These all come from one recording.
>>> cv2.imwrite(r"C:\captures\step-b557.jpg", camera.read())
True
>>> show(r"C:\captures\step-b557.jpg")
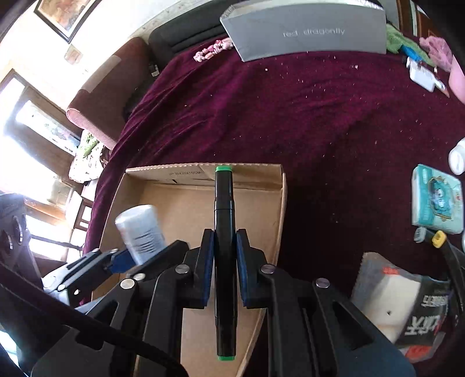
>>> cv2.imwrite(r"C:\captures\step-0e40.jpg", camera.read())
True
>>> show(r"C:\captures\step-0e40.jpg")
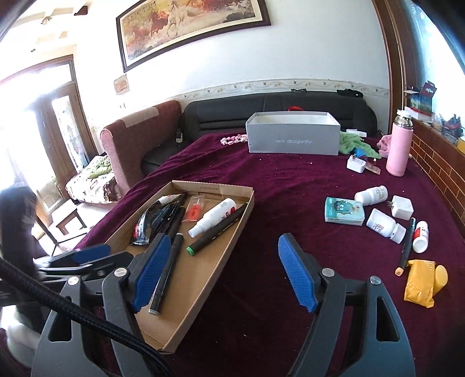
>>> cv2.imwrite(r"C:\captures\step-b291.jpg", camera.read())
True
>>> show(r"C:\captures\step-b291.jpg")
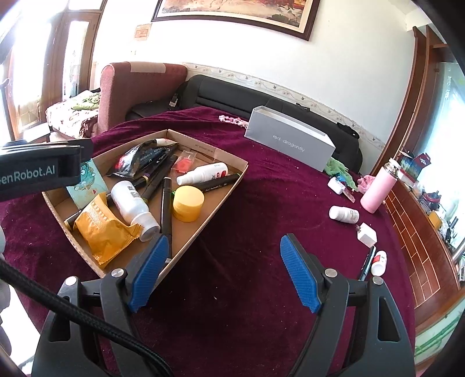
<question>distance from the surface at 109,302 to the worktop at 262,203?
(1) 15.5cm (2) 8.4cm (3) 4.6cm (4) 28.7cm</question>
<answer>4</answer>
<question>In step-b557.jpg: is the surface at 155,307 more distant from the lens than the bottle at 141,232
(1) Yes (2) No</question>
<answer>2</answer>
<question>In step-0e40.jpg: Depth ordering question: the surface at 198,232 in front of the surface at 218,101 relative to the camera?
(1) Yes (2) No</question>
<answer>1</answer>
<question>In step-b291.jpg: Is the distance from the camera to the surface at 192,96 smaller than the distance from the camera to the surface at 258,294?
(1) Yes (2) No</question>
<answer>2</answer>
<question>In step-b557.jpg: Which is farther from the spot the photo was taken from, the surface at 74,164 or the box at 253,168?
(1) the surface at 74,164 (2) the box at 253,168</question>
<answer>1</answer>
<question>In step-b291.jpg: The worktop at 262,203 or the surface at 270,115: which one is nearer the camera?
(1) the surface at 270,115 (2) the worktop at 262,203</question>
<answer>2</answer>
